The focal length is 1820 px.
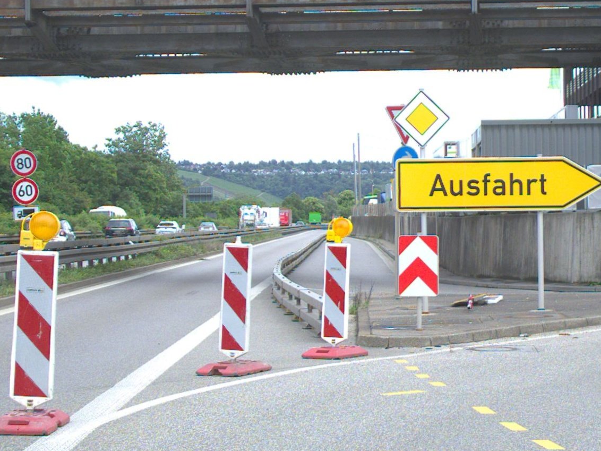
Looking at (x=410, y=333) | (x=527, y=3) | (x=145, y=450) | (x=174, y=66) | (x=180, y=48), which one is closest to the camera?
(x=145, y=450)

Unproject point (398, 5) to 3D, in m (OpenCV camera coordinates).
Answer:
(2.22, -4.91, 40.97)

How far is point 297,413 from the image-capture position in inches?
565

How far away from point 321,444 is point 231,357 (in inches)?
304

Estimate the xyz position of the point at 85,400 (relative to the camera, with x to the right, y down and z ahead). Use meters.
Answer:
(-1.77, 1.44, 15.09)

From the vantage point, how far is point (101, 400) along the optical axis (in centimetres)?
1521

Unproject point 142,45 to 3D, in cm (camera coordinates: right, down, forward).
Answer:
(-377, -425, 4355)

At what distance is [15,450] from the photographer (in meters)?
12.1

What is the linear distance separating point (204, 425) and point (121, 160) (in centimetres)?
212

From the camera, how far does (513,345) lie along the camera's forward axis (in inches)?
878

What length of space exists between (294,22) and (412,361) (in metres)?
24.1

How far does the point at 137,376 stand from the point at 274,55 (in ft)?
87.1

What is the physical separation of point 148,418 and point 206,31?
3226 cm

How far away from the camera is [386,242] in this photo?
20.0m

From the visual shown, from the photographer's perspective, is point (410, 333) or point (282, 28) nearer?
point (410, 333)

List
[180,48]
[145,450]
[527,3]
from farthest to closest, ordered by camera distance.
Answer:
[180,48] → [527,3] → [145,450]

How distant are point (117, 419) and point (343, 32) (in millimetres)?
29853

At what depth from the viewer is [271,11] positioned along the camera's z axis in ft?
135

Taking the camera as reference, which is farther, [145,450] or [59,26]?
[59,26]

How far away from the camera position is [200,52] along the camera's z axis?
142 ft

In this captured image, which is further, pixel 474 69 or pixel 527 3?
pixel 474 69

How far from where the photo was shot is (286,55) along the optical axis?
143 ft

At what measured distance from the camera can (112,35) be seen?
43.6 metres
